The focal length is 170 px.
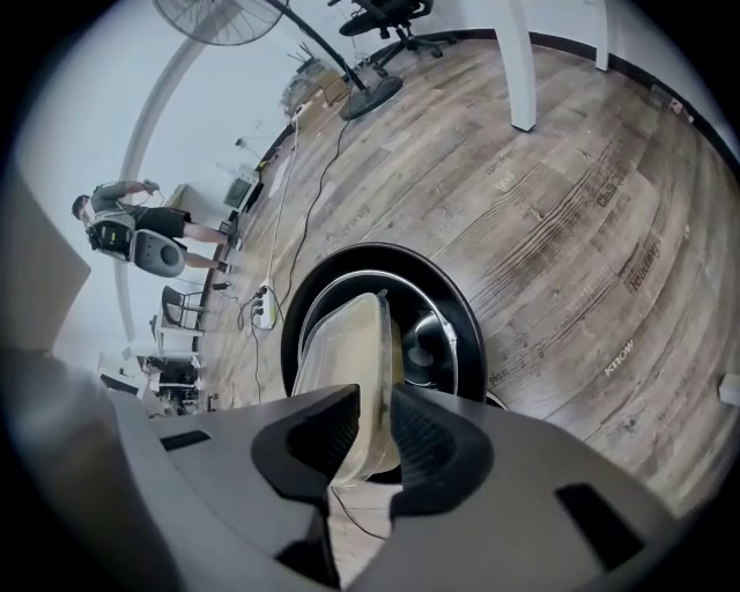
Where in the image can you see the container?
(346, 359)

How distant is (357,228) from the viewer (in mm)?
539

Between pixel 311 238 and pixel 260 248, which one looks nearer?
pixel 311 238

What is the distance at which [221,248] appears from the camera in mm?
2015

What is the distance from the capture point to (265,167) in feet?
4.997

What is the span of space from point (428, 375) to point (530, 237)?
13.95 inches

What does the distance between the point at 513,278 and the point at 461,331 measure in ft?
0.929

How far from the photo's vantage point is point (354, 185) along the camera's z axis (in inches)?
23.16

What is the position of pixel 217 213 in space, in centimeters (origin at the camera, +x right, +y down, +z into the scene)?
(-188.0, -104.3, 160.2)

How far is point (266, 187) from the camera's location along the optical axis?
125.5 cm

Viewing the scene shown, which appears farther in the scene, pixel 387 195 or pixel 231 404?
pixel 231 404

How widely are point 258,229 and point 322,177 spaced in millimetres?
714

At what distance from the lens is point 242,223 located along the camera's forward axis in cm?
149.5

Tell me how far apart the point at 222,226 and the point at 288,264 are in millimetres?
1909

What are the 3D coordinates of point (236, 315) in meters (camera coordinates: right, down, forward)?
(-1.009, 0.113, 1.111)

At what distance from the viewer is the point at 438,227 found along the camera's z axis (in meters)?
0.396

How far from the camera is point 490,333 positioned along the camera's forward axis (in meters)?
0.308

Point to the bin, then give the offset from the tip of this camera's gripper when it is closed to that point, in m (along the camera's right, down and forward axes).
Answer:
(470, 319), offset (0.074, -0.039, 0.008)

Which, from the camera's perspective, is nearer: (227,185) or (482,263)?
(482,263)
